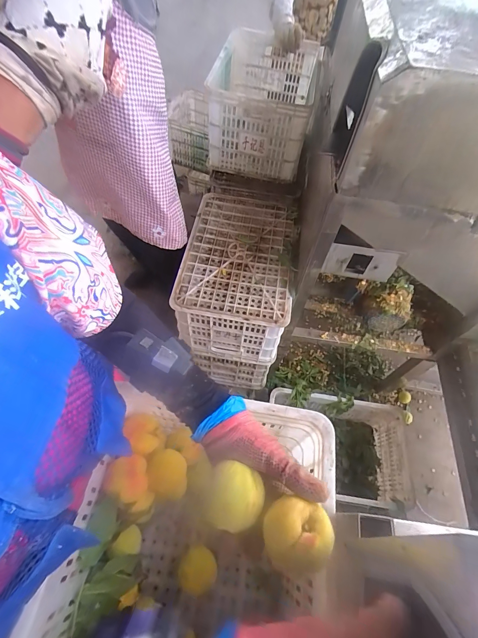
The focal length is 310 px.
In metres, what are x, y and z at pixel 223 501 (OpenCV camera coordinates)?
(-0.016, 0.182, 0.314)

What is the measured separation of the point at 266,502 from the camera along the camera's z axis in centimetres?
30.7

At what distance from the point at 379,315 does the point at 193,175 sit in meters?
1.511

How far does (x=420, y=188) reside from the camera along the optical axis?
59.5 cm

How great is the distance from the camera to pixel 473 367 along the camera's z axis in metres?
1.129

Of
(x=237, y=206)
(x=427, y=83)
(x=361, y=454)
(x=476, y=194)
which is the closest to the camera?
(x=427, y=83)

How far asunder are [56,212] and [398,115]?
0.531 metres

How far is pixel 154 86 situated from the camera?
0.707 m

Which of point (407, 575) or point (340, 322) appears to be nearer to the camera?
point (407, 575)

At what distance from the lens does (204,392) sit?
364 mm

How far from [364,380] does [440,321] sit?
521 millimetres

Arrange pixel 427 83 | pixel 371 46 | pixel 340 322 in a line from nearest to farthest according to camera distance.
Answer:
pixel 427 83, pixel 371 46, pixel 340 322

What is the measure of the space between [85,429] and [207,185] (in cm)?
197.1

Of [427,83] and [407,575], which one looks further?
[427,83]

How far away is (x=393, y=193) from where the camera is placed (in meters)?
0.614

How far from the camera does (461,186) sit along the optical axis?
25.02 inches

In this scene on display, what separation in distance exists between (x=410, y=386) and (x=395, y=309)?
651mm

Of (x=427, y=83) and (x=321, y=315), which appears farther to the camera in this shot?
(x=321, y=315)

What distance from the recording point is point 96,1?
353 mm

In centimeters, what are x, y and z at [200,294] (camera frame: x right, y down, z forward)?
(-11.4, -7.3, 92.9)

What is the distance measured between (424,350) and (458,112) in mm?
831

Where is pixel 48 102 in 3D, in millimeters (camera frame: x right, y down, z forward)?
(-201, -228, 331)

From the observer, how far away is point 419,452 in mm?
1462
